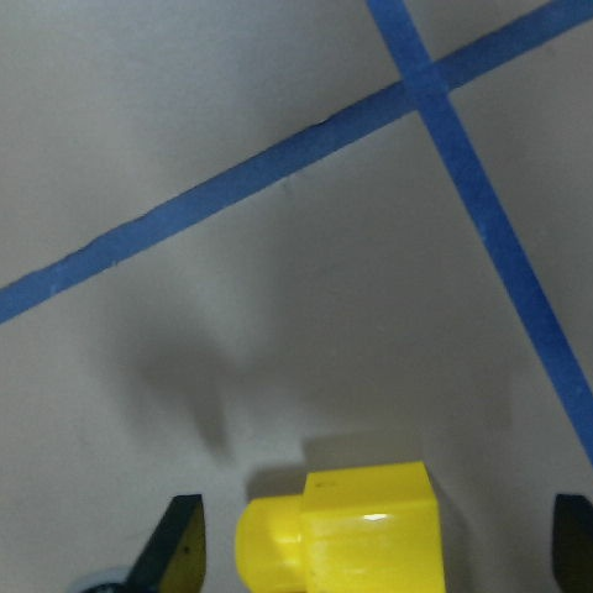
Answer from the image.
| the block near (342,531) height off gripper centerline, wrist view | 0.2 in down |
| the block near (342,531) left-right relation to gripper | Left |
